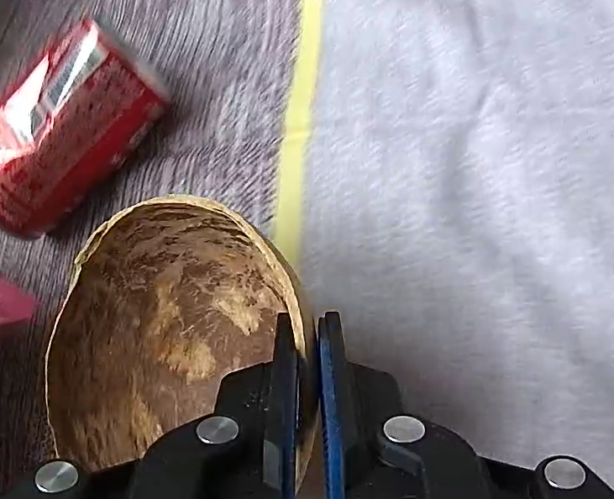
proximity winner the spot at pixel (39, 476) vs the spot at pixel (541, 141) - the spot at pixel (39, 476)
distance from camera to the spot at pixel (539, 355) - 14.9 cm
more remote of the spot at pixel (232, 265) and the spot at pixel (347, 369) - the spot at pixel (232, 265)
